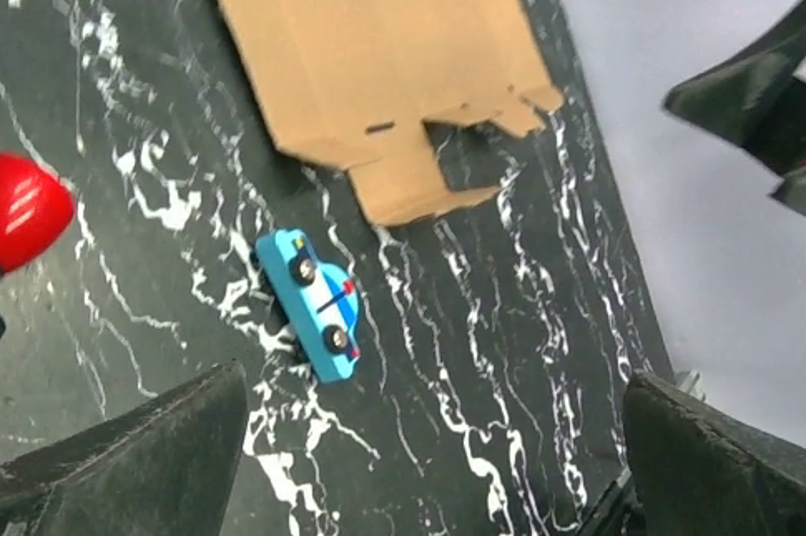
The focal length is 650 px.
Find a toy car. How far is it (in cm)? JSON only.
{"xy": [314, 291], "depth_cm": 32.7}
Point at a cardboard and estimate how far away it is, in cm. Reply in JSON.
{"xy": [374, 15], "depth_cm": 43.7}
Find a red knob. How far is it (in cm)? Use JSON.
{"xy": [9, 208], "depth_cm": 21.5}
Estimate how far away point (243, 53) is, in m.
0.34
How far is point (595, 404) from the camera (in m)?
0.59
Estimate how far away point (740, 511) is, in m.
0.09
